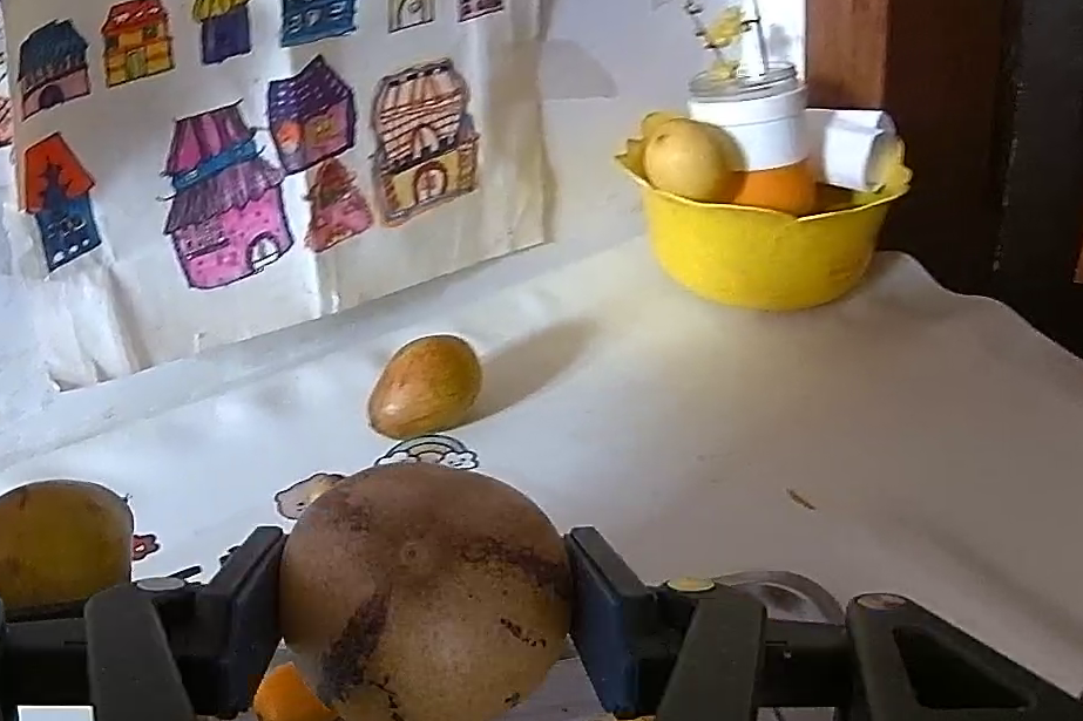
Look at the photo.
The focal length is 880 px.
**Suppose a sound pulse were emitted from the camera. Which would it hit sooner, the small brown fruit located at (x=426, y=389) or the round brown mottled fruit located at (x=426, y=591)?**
The round brown mottled fruit

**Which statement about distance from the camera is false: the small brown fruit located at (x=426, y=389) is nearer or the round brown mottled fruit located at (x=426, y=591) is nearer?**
The small brown fruit is nearer

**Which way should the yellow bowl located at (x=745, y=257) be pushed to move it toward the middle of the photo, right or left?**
Left

